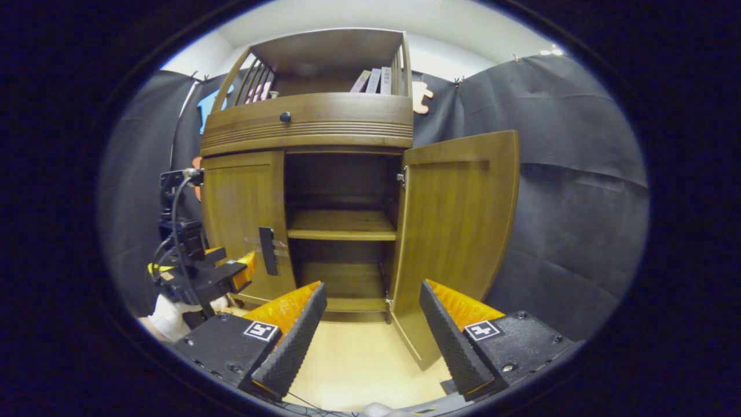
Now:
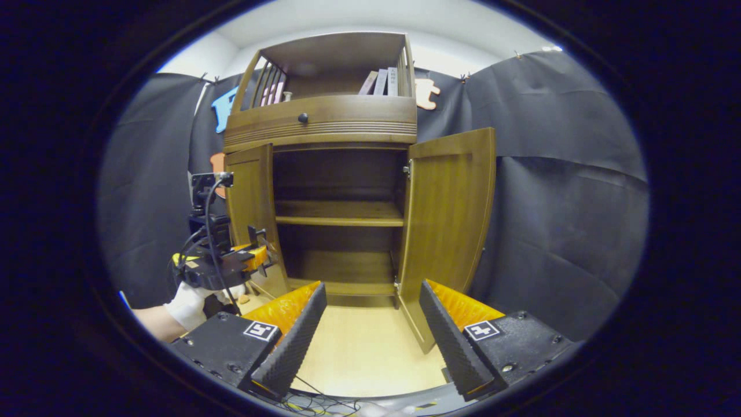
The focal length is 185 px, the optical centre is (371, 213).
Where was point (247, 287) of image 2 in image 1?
[229, 299]
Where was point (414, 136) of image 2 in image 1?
[409, 140]
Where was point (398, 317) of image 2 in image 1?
[391, 333]
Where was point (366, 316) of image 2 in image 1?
[357, 333]
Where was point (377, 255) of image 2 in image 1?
[365, 266]
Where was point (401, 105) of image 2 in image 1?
[397, 104]
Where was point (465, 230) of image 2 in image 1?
[476, 250]
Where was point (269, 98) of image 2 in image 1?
[254, 98]
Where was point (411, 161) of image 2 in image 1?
[406, 168]
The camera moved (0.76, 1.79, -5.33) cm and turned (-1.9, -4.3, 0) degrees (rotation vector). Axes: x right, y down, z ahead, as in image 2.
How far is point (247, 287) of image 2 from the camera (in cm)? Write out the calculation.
Match in image 1: (229, 299)
Lens distortion: too large to triangulate
Depth ≈ 58.9 cm
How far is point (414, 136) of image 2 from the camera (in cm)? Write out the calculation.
Match in image 1: (409, 140)
Lens distortion: too large to triangulate
Depth ≈ 41.9 cm
